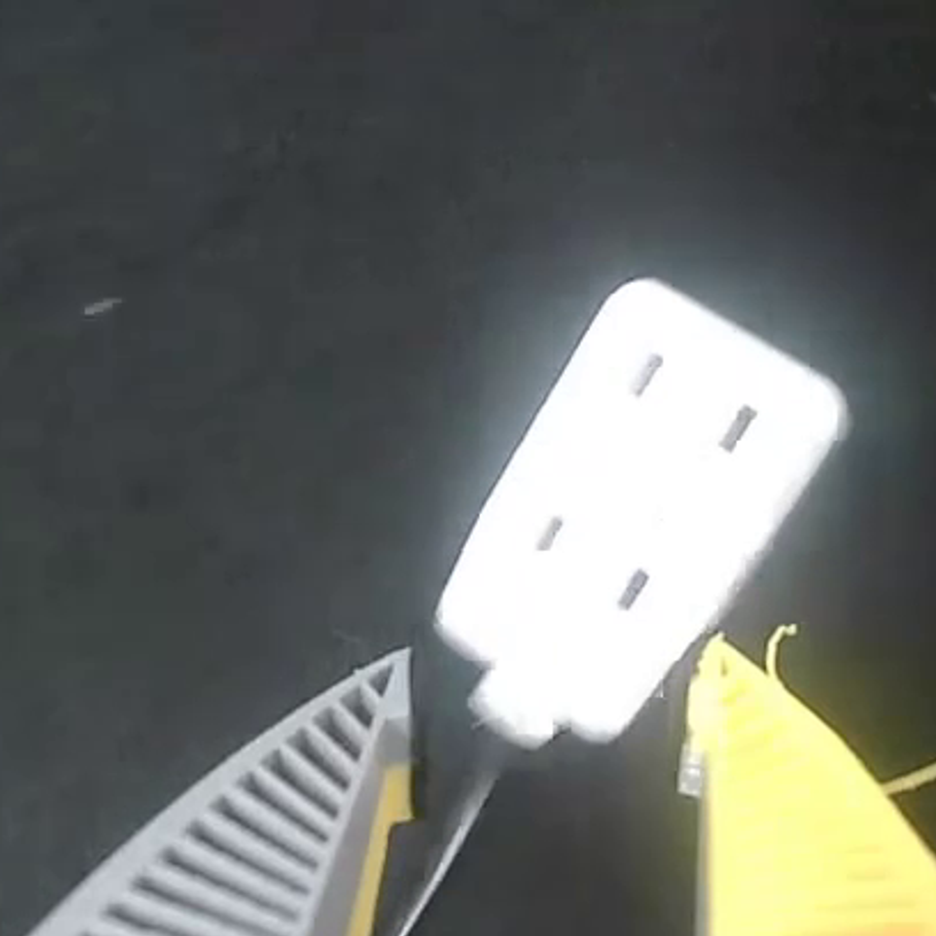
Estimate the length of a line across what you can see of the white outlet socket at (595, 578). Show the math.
True size ≈ 6.3 cm
Opposite edges: (502, 734), (744, 331)
Apparent size = √((744 - 502)² + (734 - 331)²) = 470 px
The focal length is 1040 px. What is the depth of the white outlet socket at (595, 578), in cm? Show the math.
Depth = focal length · true size / apparent size = 1040 · 6.3 / 470 = 13.9 cm
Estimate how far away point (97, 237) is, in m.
0.140
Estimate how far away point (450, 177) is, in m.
0.142
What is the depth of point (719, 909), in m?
0.087
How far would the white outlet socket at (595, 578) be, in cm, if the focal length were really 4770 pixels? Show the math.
Depth = focal length · true size / apparent size = 4770 · 6.3 / 470 = 63.9 cm
